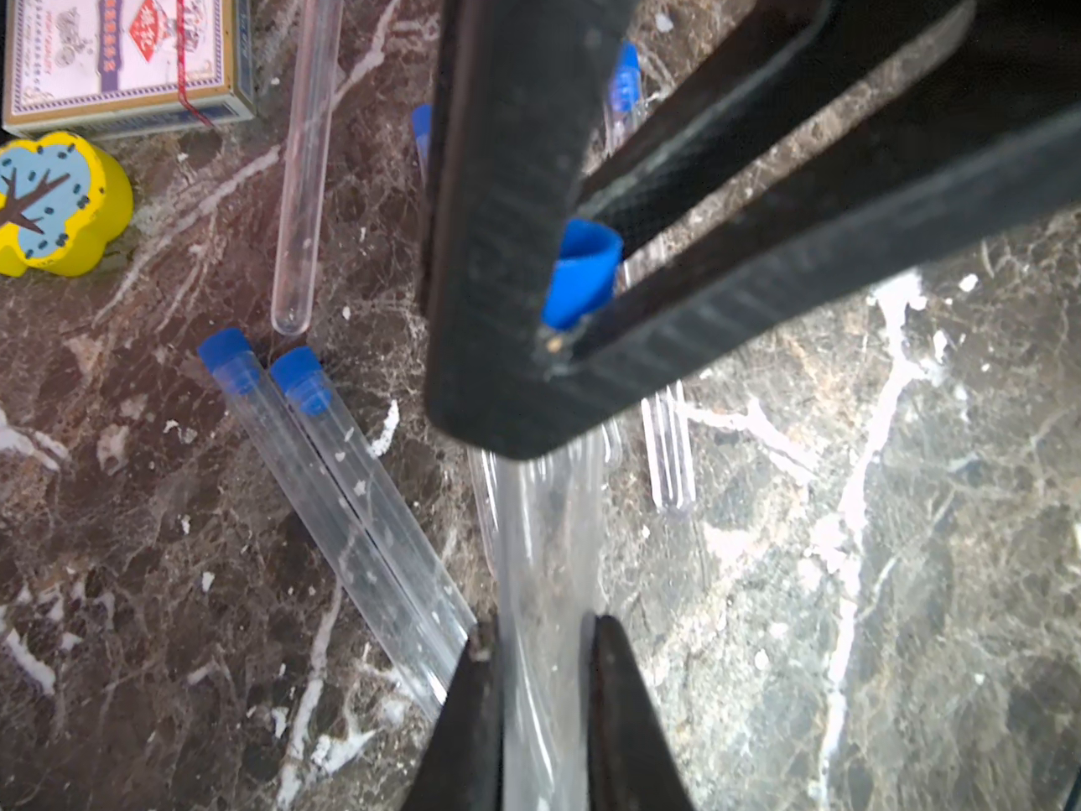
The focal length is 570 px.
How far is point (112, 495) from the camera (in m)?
0.207
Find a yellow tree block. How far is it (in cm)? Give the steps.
Position in the image: (58, 208)
Edges: (10, 275), (87, 141)
Apparent size = √((87 − 10)² + (275 − 141)²) = 155 px
Actual size ≈ 5.7 cm
Depth = focal length × actual size / apparent size = 570 × 5.7 / 155 = 21.0 cm
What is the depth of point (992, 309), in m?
0.202
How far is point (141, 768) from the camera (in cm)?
19.2
